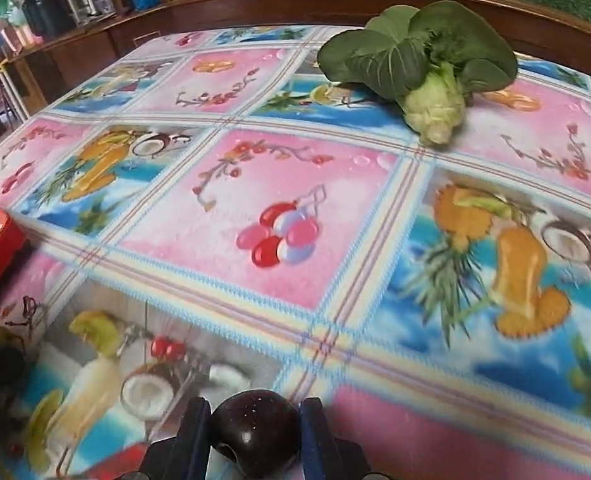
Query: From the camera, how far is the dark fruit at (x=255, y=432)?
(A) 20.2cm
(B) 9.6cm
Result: B
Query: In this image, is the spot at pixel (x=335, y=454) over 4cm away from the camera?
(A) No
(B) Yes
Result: B
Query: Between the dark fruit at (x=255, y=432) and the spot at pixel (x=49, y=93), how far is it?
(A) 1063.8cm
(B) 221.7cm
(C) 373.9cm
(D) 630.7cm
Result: B
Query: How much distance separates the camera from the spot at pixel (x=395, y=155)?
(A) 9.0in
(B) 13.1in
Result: A
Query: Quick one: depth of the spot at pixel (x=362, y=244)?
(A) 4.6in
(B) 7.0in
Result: B
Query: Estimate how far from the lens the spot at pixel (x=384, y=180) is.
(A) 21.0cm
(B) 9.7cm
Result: A
